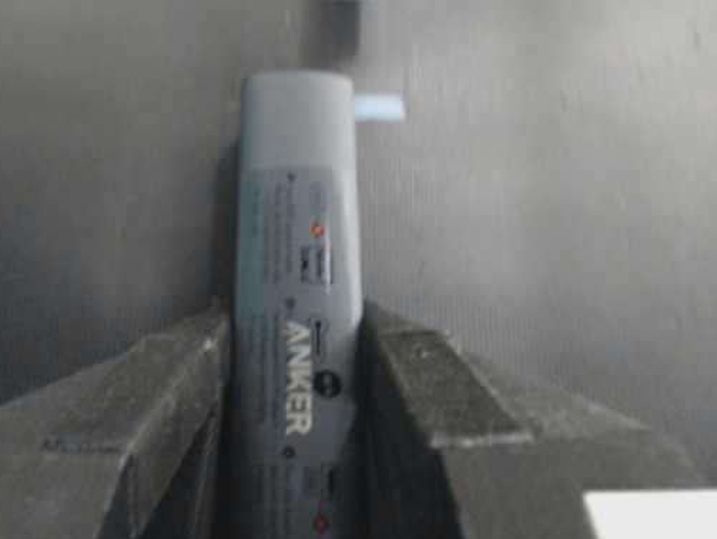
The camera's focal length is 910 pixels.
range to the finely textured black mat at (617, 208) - 16.0 cm
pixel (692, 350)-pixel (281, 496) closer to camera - Pixel (281, 496)
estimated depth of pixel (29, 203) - 14.6 cm
